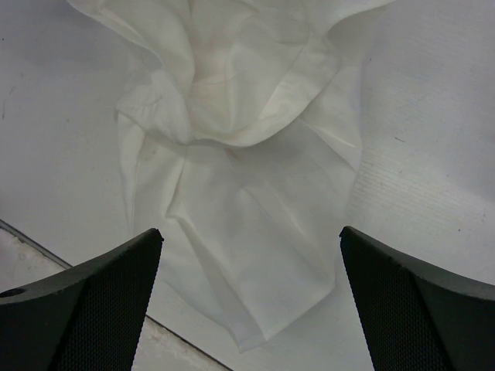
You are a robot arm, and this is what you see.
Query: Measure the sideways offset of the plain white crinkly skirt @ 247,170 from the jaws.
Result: left by 0.5 cm
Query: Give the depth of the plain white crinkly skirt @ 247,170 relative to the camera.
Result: approx. 30.0 cm
